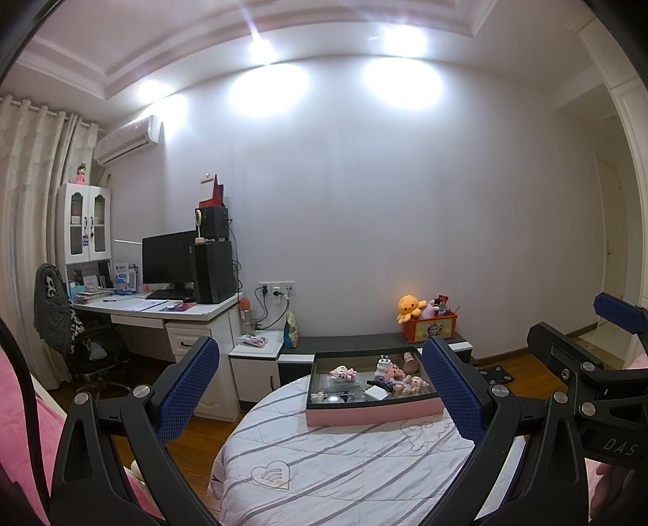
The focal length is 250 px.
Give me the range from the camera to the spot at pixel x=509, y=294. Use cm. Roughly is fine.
150 centimeters.
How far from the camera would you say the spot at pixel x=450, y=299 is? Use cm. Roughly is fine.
154 centimeters.
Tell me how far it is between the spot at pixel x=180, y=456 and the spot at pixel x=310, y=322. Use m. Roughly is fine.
1.19 meters.
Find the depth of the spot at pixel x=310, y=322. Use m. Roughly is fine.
1.63 meters.
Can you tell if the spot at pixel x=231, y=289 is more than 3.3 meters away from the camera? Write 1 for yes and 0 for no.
0
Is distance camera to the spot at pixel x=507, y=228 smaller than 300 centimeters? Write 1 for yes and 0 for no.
1
